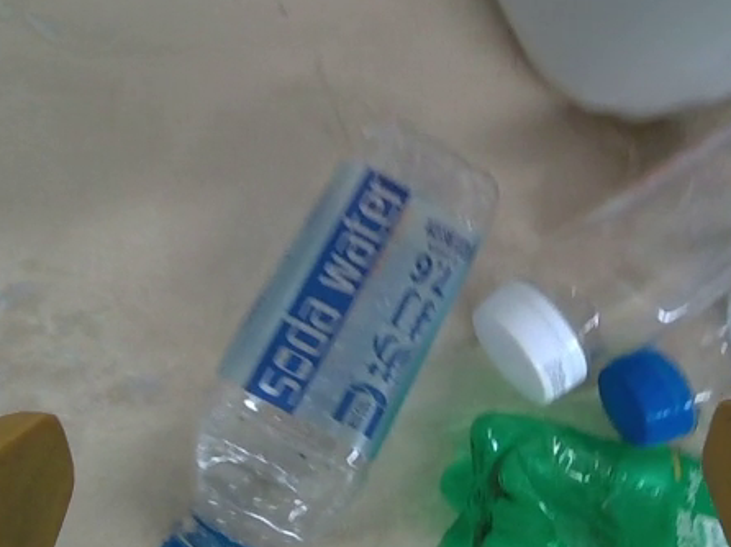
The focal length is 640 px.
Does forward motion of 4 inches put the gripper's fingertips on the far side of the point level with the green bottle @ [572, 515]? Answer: Yes
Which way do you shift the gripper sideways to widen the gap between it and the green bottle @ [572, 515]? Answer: Left
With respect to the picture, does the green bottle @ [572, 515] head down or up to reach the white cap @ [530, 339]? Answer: Up
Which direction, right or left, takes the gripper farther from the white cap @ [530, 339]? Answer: Left
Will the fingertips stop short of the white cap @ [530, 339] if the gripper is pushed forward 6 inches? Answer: No
